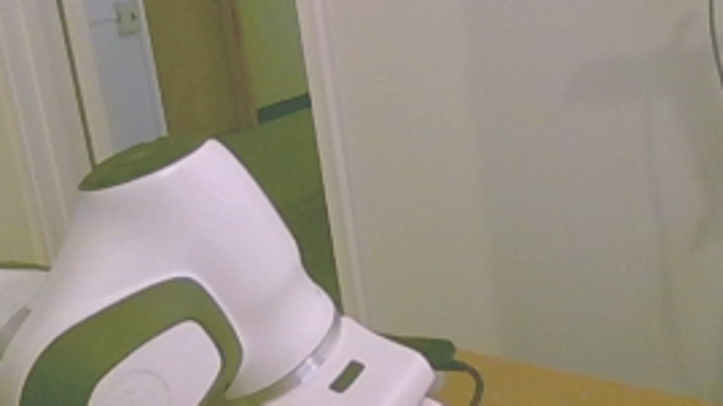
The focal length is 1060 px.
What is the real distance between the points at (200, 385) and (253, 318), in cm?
5.0
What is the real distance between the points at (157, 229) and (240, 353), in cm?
7.3
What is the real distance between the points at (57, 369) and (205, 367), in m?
0.068
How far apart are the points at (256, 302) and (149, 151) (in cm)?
9.2
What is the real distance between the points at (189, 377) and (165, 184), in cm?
9.2
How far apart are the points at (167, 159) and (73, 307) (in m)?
0.082
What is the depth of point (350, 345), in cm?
56.7
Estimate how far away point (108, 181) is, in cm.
50.8
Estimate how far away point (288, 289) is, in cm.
54.6
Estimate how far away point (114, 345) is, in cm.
47.3
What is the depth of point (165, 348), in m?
0.485
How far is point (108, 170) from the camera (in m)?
0.517
